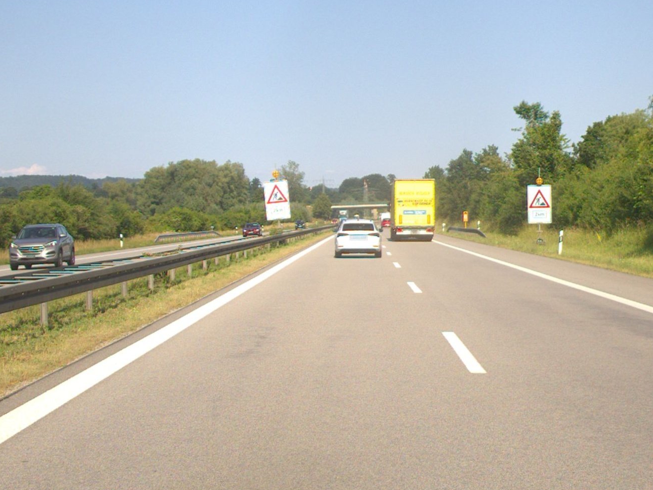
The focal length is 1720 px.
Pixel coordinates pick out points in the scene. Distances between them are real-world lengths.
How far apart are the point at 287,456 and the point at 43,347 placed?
28.3 ft

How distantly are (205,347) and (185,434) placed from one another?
303 inches

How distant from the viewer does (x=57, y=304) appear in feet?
77.3

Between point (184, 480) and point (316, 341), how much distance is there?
10.7 m

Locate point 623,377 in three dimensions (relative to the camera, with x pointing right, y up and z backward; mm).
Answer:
(2810, -1243, -16224)

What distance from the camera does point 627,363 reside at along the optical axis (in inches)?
695

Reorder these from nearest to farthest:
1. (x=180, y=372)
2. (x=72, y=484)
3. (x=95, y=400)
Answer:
(x=72, y=484)
(x=95, y=400)
(x=180, y=372)

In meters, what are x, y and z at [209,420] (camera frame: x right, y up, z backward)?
(-0.87, -1.30, -12.85)

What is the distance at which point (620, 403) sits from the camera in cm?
1395

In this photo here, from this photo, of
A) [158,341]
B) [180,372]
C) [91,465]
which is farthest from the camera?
[158,341]

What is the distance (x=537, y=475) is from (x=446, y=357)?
8186mm

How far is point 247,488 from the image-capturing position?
31.5 ft

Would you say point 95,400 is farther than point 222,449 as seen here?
Yes

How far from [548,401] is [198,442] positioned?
3.56 m

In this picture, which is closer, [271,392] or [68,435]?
[68,435]

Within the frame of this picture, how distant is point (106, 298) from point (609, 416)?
51.7 feet

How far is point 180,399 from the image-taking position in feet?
46.4

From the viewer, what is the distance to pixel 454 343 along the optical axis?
65.7 feet

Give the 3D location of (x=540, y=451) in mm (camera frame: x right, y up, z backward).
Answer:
(1372, -1319, -11020)

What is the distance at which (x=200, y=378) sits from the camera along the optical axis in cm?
1588

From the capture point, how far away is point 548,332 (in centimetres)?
2213

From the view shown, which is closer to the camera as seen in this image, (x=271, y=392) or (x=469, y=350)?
(x=271, y=392)

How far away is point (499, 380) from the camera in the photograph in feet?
51.6
